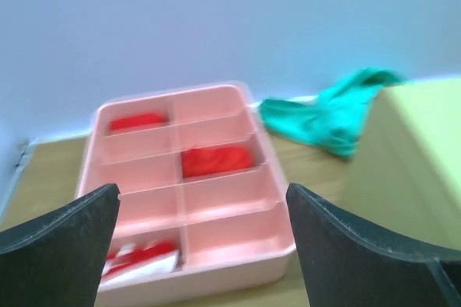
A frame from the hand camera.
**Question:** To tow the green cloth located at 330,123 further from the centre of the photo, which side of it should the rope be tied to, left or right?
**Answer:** right

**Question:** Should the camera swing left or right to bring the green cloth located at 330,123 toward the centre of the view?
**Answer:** right

